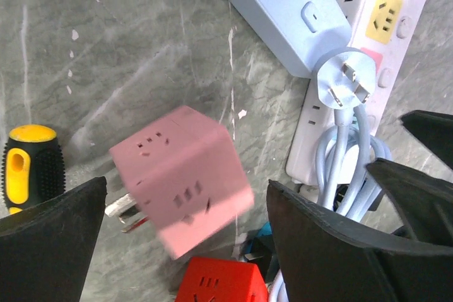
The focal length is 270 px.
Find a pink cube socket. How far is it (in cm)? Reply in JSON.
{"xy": [176, 160], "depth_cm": 13.3}
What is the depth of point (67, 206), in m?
0.104
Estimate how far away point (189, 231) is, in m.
0.144
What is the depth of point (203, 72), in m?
0.190
